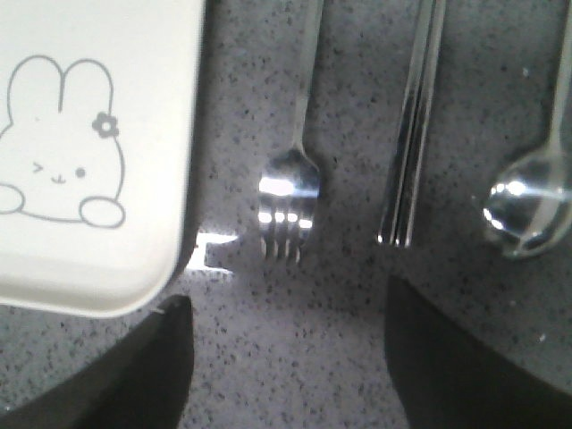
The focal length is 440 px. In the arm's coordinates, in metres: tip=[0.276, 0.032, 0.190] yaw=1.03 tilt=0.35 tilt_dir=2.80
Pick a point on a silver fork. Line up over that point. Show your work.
Silver fork: at (289, 185)
Where the gripper would land: (305, 272)
Gap right in the image ≈ -0.007 m
Gap up in the image ≈ 0.038 m
Image right, in the arm's axes = (cos(yaw), sin(yaw)) = (cos(1.03), sin(1.03)) = (0.515, 0.857)
Image up, in the arm's axes = (-sin(yaw), cos(yaw)) = (-0.857, 0.515)
Move = gap right × image right + gap up × image up = -0.007 × (0.515, 0.857) + 0.038 × (-0.857, 0.515) = (-0.036, 0.014) m
Goal = tip + move = (0.276, 0.032) + (-0.036, 0.014) = (0.240, 0.046) m
Length of the move = √((-0.036)² + 0.014²) = 0.039 m
Lined up to begin with (within 0.02 m)? 0.039 ≥ 0.02, so no
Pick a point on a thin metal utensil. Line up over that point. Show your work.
Thin metal utensil: at (402, 191)
Where the gripper would land: (305, 272)
Gap right in the image ≈ 0.042 m
Gap up in the image ≈ 0.035 m
Image right, in the arm's axes = (cos(yaw), sin(yaw)) = (cos(1.03), sin(1.03)) = (0.515, 0.857)
Image up, in the arm's axes = (-sin(yaw), cos(yaw)) = (-0.857, 0.515)
Move = gap right × image right + gap up × image up = 0.042 × (0.515, 0.857) + 0.035 × (-0.857, 0.515) = (-0.008, 0.054) m
Goal = tip + move = (0.276, 0.032) + (-0.008, 0.054) = (0.268, 0.086) m
Length of the move = √((-0.008)² + 0.054²) = 0.055 m
Lined up to begin with (within 0.02 m)? 0.055 ≥ 0.02, so no
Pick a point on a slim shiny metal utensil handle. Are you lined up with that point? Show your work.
Slim shiny metal utensil handle: at (310, 36)
Where the gripper would land: (305, 272)
Gap right in the image ≈ 0.004 m
Gap up in the image ≈ 0.103 m
Image right, in the arm's axes = (cos(yaw), sin(yaw)) = (cos(1.03), sin(1.03)) = (0.515, 0.857)
Image up, in the arm's axes = (-sin(yaw), cos(yaw)) = (-0.857, 0.515)
Move = gap right × image right + gap up × image up = 0.004 × (0.515, 0.857) + 0.103 × (-0.857, 0.515) = (-0.086, 0.056) m
Goal = tip + move = (0.276, 0.032) + (-0.086, 0.056) = (0.190, 0.088) m
Length of the move = √((-0.086)² + 0.056²) = 0.103 m
Lined up (within 0.02 m)? 0.103 ≥ 0.02, so no
